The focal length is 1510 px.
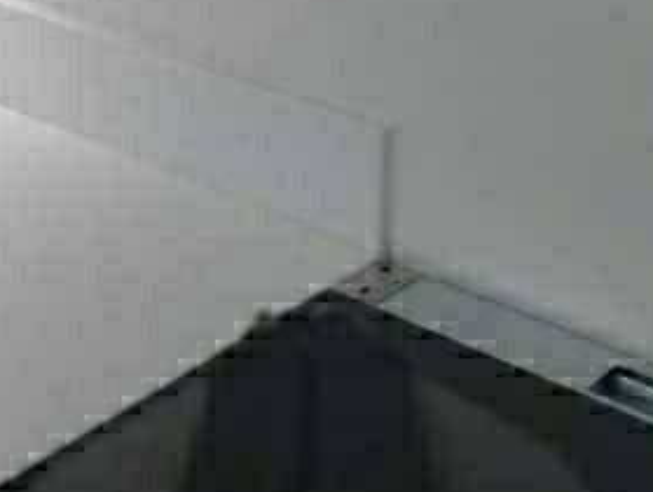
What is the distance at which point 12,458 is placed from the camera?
88.3 centimetres

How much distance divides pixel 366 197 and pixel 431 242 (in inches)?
2.45

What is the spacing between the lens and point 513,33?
3.135 ft

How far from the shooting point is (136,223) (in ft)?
3.774

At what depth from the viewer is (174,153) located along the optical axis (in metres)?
1.223

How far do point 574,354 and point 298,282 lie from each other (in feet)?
0.672

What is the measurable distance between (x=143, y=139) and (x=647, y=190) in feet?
1.541

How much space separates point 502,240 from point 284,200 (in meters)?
0.203

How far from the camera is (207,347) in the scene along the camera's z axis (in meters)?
0.993

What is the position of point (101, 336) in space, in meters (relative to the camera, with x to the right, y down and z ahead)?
(-0.149, 0.060, 1.005)

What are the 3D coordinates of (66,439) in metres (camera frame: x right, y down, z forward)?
(-0.155, 0.115, 0.900)

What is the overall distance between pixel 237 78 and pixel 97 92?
0.565 ft

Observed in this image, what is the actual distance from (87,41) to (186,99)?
11.4 cm

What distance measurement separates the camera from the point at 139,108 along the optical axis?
1.232 meters

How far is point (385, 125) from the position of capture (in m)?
1.059

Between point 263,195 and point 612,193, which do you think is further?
point 263,195

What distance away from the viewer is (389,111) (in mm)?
1053

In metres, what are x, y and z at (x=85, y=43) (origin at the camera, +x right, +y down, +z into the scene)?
(-0.198, -0.167, 1.247)

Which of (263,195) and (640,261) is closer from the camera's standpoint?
(640,261)

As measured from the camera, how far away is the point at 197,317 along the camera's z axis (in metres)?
1.030
